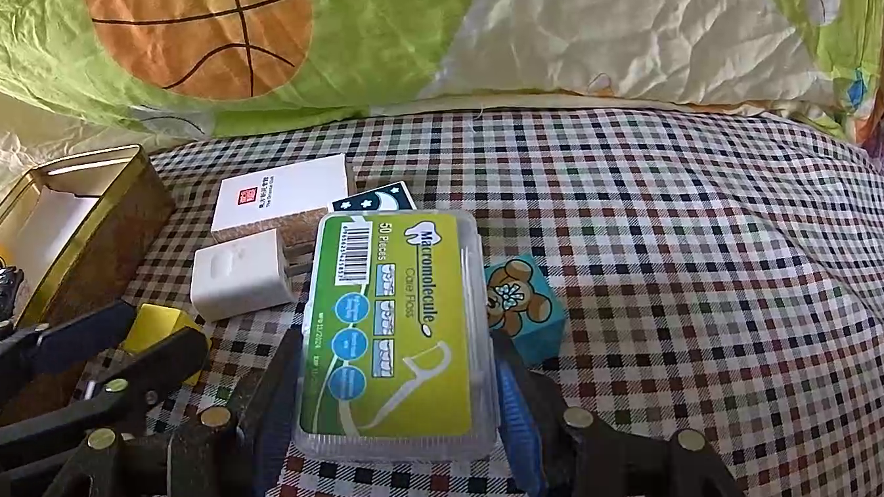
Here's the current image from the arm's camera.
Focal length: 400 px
Would a gripper moving from the yellow cube @ x=153, y=322 to the blue bear brick @ x=525, y=308 need to go rightward in the frame? Answer in JSON.
=> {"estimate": "yes"}
If a finger tracing straight across the picture must touch the yellow cube @ x=153, y=322 before the blue bear brick @ x=525, y=308, does it start from the right or left? Answer in JSON.
=> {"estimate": "left"}
